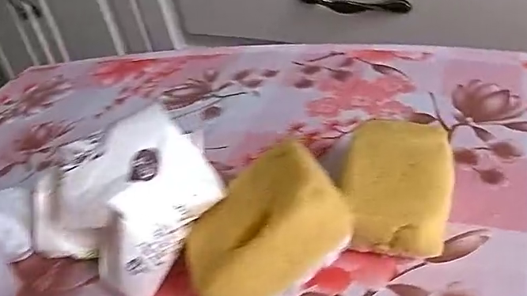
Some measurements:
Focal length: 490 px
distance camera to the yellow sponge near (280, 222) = 6.9 in
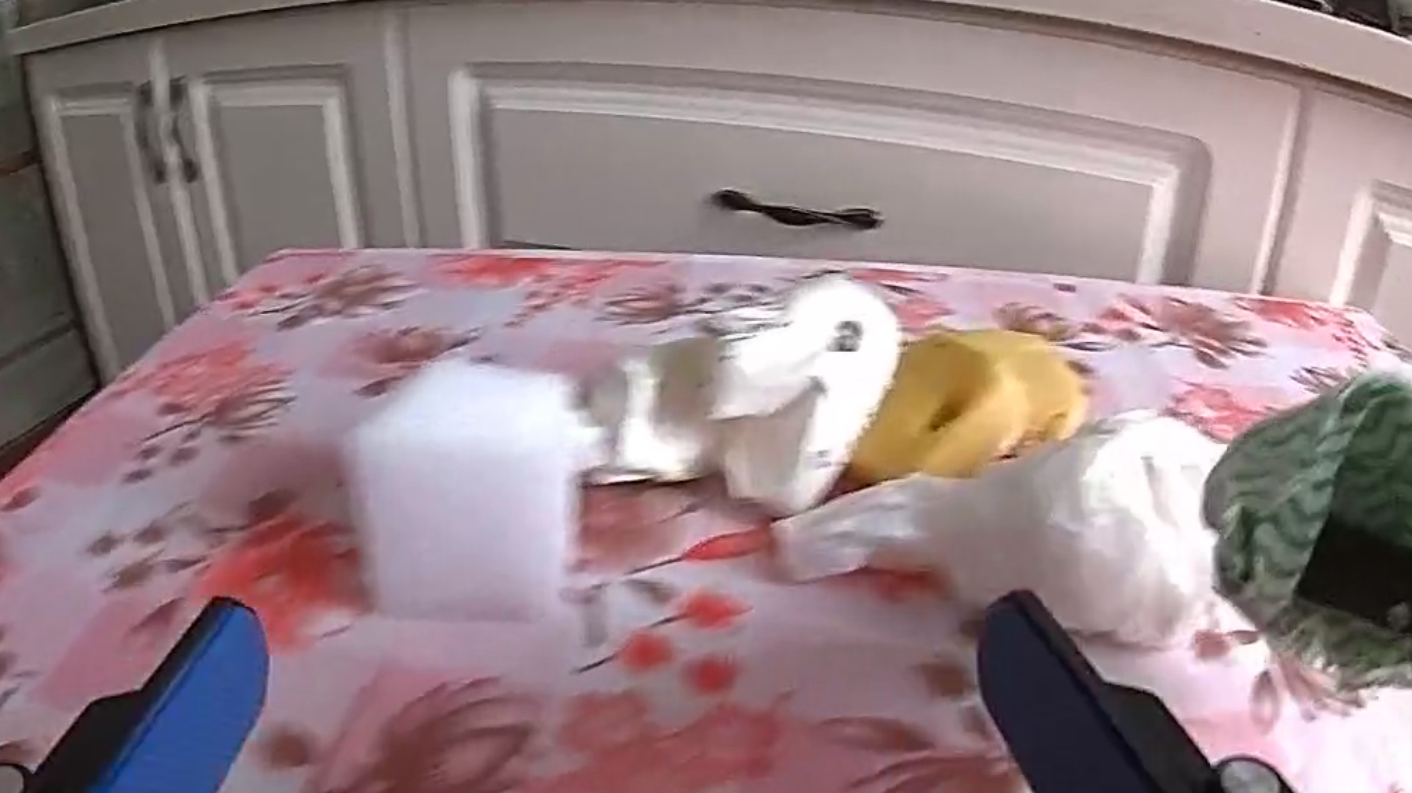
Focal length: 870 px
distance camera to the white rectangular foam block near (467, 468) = 9.4 in
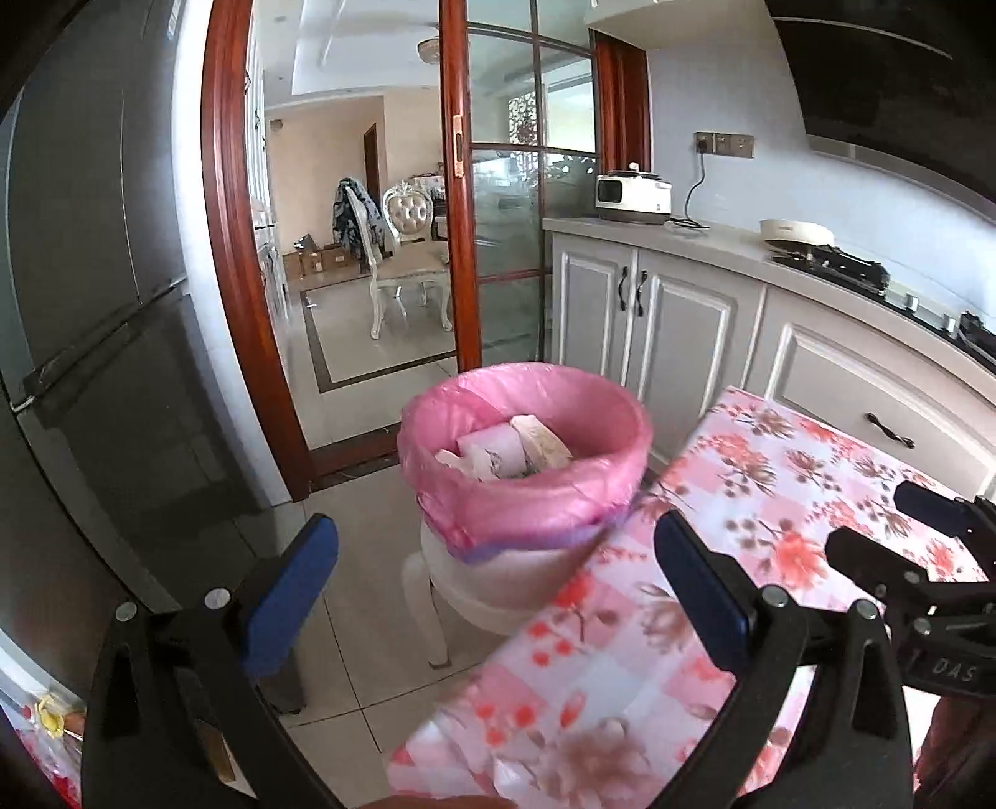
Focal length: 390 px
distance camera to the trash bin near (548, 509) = 11.9 in
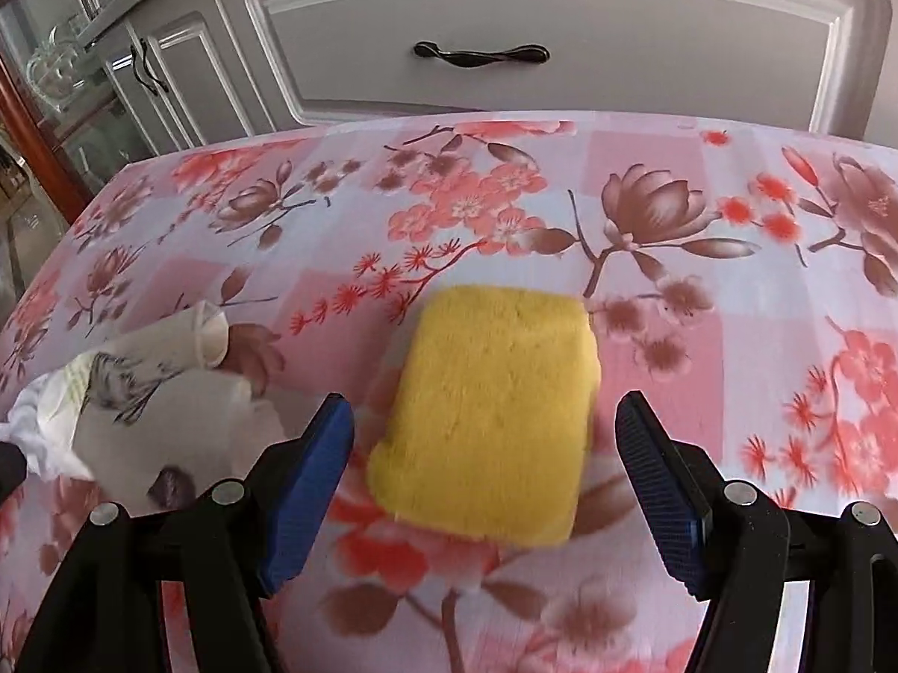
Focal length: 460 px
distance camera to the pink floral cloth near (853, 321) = 5.1 in
